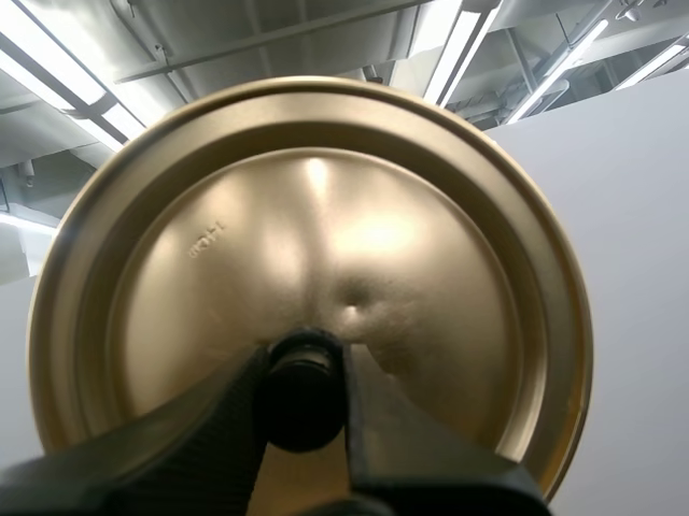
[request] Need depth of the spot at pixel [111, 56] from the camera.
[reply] It's roughly 4.4 ft from the lens.
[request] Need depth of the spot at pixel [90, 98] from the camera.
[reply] It's roughly 3.9 ft from the lens.
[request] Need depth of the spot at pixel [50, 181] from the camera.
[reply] It's roughly 6.3 ft from the lens.
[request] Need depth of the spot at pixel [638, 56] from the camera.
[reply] It's roughly 7.4 ft from the lens.
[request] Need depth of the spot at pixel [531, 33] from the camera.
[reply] It's roughly 6.6 ft from the lens.
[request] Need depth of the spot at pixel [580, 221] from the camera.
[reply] It's roughly 1.2 ft from the lens.
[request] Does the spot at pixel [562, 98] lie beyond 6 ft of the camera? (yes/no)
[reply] yes
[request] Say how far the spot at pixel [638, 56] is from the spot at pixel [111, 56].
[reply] About 8.4 ft apart.
